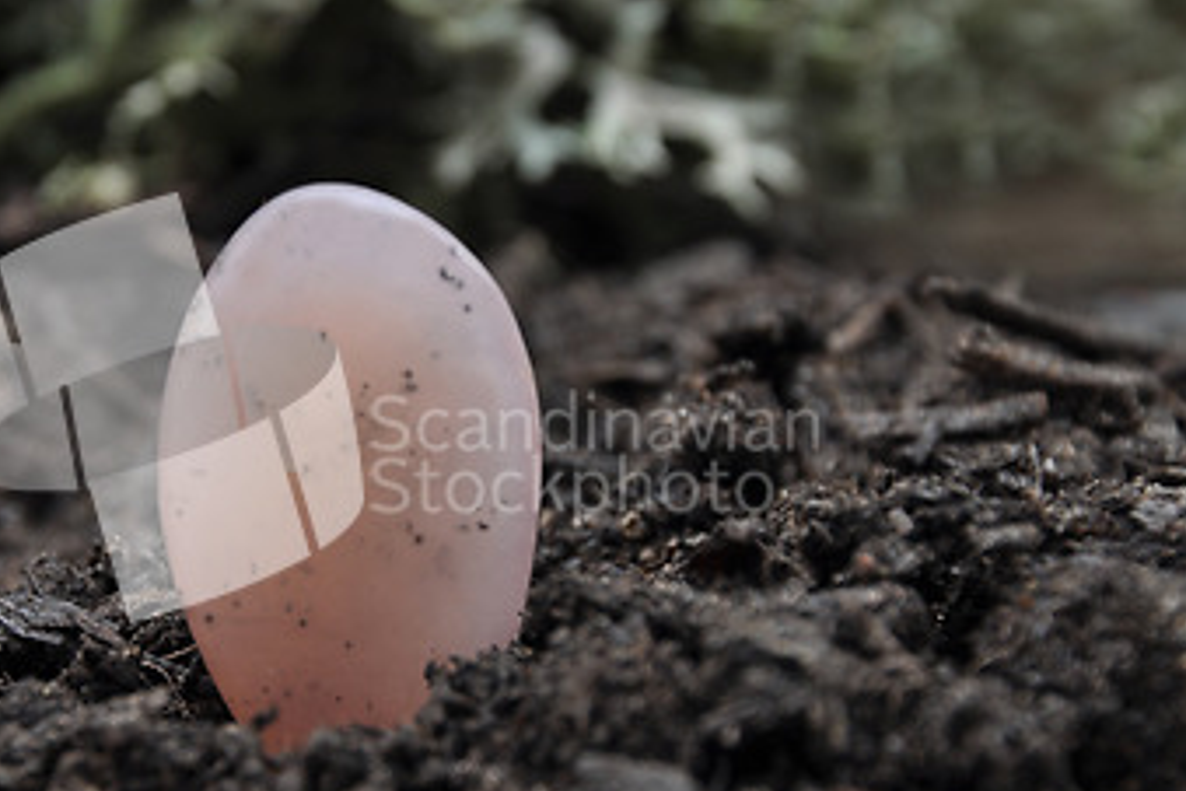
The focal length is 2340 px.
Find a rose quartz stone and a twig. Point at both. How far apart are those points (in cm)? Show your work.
Rose quartz stone: pixel (348, 460), depth ≈ 10.1 cm
Twig: pixel (1040, 323), depth ≈ 12.7 cm
Difference across the image ≈ 3.8 cm
Depth difference = 12.7 - 10.1 = 2.6 cm
Total distance = √(difference across the image² + depth difference²) = √(3.8² + 2.6²) = 4.6 cm
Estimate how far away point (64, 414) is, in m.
0.147
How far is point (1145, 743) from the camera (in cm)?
9.3
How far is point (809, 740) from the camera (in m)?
0.090
